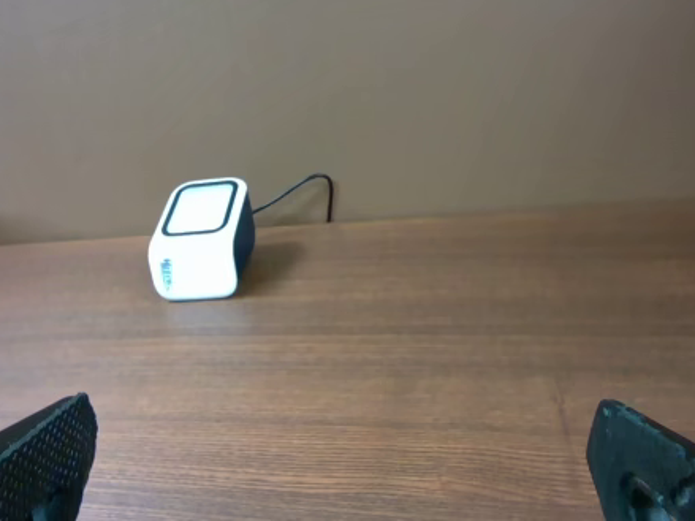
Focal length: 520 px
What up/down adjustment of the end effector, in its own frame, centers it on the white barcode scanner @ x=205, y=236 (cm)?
14.0 cm down
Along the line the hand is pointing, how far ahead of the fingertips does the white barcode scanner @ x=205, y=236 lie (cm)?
38.4 cm
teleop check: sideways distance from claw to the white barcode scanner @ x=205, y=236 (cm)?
13.7 cm to the left
